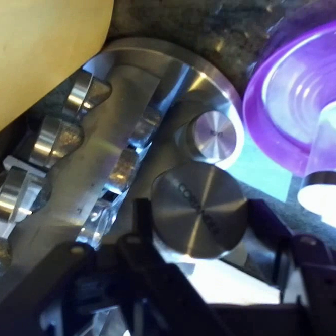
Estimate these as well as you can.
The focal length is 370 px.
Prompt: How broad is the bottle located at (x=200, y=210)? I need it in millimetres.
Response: Approximately 40 millimetres.

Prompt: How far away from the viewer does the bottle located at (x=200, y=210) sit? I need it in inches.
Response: Approximately 6.0 inches.

